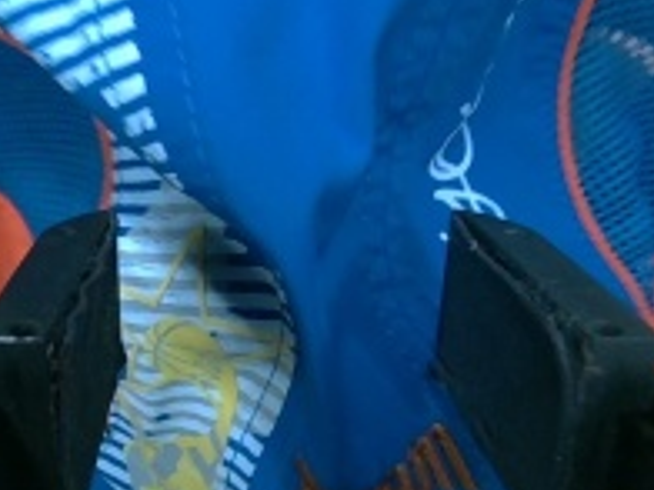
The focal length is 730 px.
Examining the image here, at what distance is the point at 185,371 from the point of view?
12.3 centimetres

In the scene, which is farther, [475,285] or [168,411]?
[168,411]

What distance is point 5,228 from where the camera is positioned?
0.151 m

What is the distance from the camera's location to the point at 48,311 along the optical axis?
71 millimetres

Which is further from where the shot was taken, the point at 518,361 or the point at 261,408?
the point at 261,408

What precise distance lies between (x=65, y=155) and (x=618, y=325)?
3.84 inches

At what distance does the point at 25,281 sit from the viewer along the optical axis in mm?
77

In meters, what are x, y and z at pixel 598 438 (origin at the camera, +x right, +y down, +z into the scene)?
(0.026, 0.019, 0.075)

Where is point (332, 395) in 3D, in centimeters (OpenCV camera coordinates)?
(0.0, 2.4, 12.0)

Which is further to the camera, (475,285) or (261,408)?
(261,408)

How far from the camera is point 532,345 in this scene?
8.1cm

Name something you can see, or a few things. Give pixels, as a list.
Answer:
- cap [318, 71]

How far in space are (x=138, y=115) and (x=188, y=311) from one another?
35 millimetres

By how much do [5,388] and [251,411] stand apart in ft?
0.199

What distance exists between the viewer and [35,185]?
13.9 cm

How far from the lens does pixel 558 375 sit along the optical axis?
0.076m

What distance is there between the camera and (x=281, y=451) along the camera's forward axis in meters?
0.124
